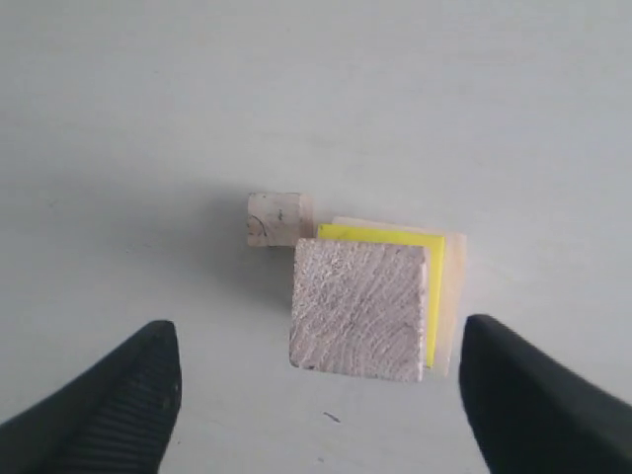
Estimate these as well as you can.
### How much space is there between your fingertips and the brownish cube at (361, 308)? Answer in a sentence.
Distance is 6.0 centimetres.

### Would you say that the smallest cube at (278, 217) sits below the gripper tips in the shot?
No.

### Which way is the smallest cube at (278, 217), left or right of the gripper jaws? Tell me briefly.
Left, as far as I can tell.

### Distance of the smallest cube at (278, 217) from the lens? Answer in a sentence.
I'd estimate 35.1 centimetres.

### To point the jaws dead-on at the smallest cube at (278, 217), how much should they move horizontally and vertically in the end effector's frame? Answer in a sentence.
Shift 2.4 centimetres to the left and 4.9 centimetres down.

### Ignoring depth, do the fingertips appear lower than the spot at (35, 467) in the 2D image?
No.

